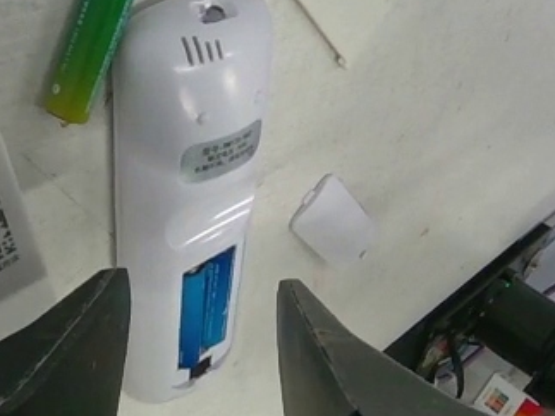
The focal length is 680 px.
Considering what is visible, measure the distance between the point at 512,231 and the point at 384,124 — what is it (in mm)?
307

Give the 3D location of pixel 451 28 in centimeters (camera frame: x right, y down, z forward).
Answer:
(7.0, -7.3, 28.2)

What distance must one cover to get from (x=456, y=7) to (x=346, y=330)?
20.3 cm

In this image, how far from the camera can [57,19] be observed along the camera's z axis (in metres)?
0.142

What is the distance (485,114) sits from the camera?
36.4 cm

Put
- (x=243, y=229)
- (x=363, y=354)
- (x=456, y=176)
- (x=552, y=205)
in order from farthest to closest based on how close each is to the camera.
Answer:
1. (x=552, y=205)
2. (x=456, y=176)
3. (x=243, y=229)
4. (x=363, y=354)

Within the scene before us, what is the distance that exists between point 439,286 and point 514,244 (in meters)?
0.134

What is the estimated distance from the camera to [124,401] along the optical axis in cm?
24.6

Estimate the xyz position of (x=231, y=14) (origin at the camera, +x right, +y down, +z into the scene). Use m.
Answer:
(-0.011, -0.045, 0.159)

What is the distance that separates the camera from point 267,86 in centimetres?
17.7

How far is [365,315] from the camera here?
0.394 metres

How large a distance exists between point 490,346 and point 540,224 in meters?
0.123

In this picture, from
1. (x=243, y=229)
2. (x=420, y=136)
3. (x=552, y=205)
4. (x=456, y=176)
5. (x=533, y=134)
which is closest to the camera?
(x=243, y=229)

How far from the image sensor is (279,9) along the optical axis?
19.5cm

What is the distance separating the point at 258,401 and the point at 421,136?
6.06 inches

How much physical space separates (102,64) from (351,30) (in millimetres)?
103

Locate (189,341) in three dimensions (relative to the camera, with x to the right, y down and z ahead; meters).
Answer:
(-0.028, 0.043, 0.216)

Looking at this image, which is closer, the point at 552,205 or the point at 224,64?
the point at 224,64

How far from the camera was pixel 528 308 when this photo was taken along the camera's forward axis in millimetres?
542

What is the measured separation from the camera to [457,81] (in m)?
0.316

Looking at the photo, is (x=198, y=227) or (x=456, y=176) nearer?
(x=198, y=227)

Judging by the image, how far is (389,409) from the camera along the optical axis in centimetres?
7.7

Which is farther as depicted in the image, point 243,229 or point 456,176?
point 456,176
